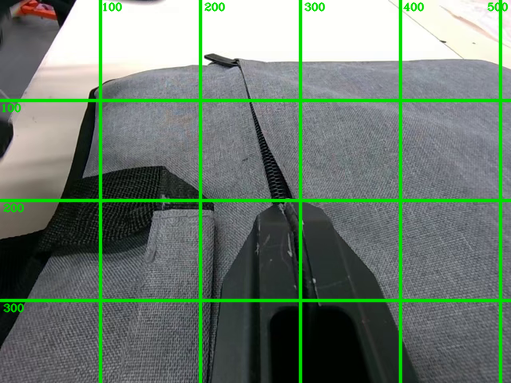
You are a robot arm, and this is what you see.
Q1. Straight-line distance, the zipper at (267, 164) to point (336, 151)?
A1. 26mm

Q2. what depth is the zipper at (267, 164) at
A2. 114mm

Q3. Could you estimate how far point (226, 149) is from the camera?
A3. 124mm

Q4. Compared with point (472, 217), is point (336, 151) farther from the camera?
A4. Yep

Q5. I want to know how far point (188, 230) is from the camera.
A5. 93mm

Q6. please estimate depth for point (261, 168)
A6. 114mm

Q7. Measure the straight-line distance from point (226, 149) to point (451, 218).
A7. 81mm

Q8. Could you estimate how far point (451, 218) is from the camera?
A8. 95mm

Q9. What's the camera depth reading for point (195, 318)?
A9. 76mm

